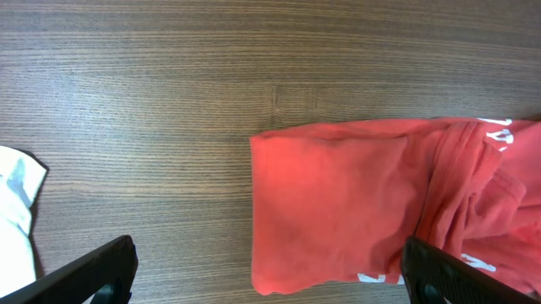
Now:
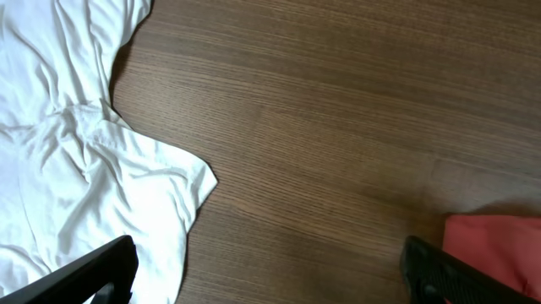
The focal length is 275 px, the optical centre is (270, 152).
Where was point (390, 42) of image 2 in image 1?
out of view
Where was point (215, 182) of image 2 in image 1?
[45, 171]
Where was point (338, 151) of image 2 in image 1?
[173, 102]
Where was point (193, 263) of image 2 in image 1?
[49, 263]
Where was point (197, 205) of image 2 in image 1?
[28, 202]
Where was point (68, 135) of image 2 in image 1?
out of view
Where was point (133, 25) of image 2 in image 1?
out of view
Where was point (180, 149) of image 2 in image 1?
out of view
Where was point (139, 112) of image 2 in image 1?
out of view
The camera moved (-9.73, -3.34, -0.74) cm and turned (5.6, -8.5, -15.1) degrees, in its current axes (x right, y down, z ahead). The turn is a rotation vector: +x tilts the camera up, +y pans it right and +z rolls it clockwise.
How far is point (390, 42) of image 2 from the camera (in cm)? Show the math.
In image 1: out of view, so can't triangulate
Depth by eye: about 25.0 cm
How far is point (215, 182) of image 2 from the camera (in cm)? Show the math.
In image 1: (45, 171)
Lens distortion: small
Without the rotation = (45, 171) rotated by (-5.6, 8.5, 15.1) degrees = (105, 146)
Parallax in x = 105 - 215 = -110 px
Pixels from centre = 105 - 270 = -165 px
Depth = (focal length * move right - pixels from centre * move ahead) / parallax = (275 * (-9.73) - (-165) * (-0.74)) / (-110) = (-2675.75 - 122.1) / (-110) = -2797.85 / (-110) = 25.4 cm
